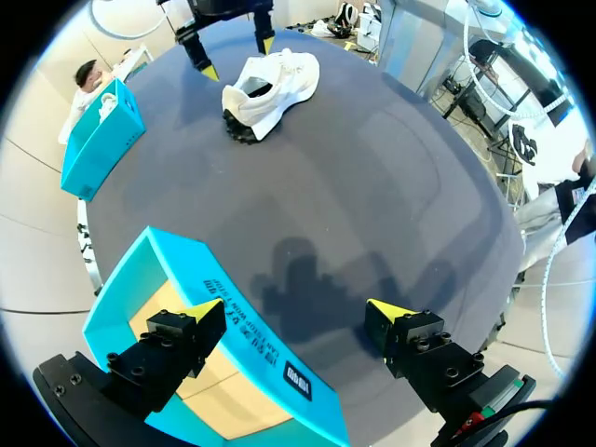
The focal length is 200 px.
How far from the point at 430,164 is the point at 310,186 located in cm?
27.0

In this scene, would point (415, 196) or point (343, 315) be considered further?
point (415, 196)

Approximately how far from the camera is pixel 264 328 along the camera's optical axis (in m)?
0.27

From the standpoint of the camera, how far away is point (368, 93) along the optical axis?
14.74 inches

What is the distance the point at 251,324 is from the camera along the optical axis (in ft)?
0.80

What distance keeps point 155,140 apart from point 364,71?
1.955 feet

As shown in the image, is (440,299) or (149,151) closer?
(440,299)

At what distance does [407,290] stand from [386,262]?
0.07 metres

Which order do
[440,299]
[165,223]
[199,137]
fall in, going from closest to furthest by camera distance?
1. [440,299]
2. [165,223]
3. [199,137]

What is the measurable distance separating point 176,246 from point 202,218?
119 millimetres

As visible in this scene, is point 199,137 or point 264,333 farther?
point 199,137

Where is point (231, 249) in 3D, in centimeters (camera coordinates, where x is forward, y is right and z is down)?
(31.3, -10.7, 3.5)

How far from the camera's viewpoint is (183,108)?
393mm

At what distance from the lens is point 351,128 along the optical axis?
0.35 meters

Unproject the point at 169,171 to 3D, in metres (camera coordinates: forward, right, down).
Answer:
(0.351, -0.273, -0.122)

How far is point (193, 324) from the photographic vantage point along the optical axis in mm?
67

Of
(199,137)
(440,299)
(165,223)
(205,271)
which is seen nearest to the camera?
(205,271)

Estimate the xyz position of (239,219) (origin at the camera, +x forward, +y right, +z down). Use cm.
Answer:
(32.3, -9.5, -1.5)

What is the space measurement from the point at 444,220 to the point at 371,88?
14.25 inches

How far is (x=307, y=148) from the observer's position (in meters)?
0.34

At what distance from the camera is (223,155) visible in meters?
0.35

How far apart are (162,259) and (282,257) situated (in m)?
0.18

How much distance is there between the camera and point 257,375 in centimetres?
15.4
